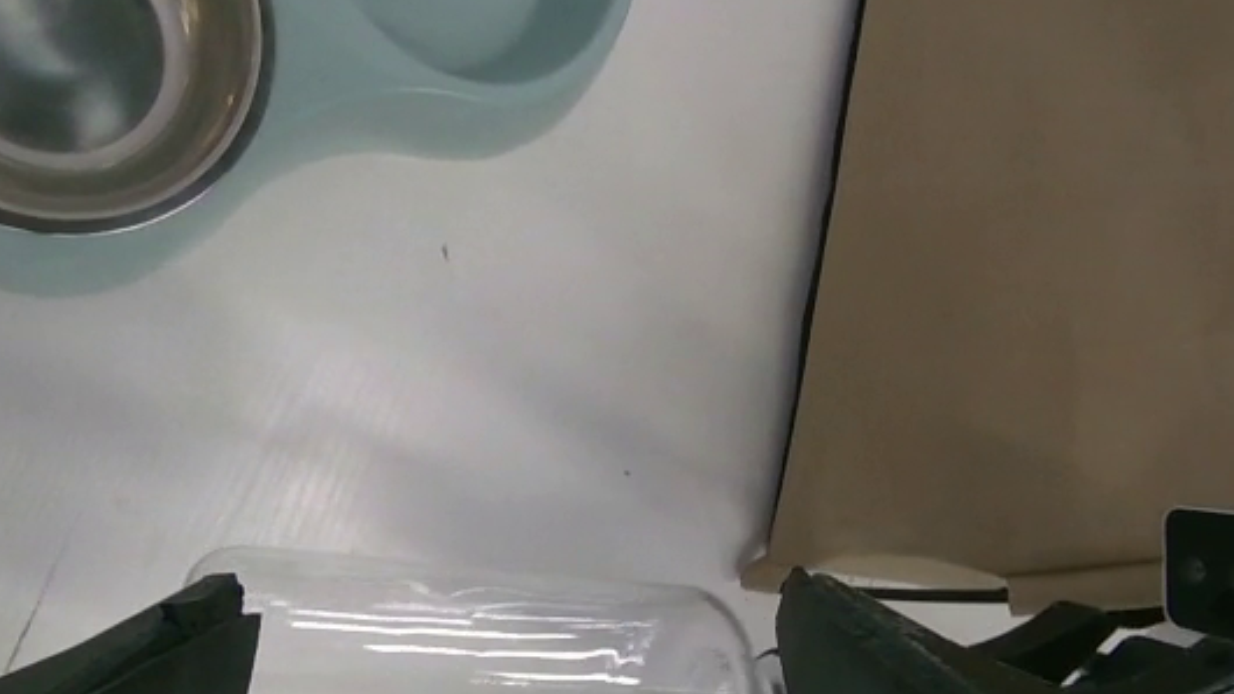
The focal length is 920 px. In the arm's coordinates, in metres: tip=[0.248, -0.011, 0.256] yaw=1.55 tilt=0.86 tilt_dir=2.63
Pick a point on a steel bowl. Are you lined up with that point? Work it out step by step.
Steel bowl: at (29, 52)
Going straight down, the gripper lands at: (230, 443)
Gap right in the image ≈ -0.061 m
Gap up in the image ≈ 0.135 m
Image right, in the arm's axes = (cos(yaw), sin(yaw)) = (cos(1.55), sin(1.55)) = (0.021, 1.000)
Image up, in the arm's axes = (-sin(yaw), cos(yaw)) = (-1.000, 0.021)
Move = gap right × image right + gap up × image up = -0.061 × (0.021, 1.000) + 0.135 × (-1.000, 0.021) = (-0.136, -0.058) m
New position = tip + move = (0.248, -0.011) + (-0.136, -0.058) = (0.112, -0.069) m
Distance to move = √((-0.136)² + (-0.058)²) = 0.148 m
Lined up (within 0.02 m)? 0.148 ≥ 0.02, so no
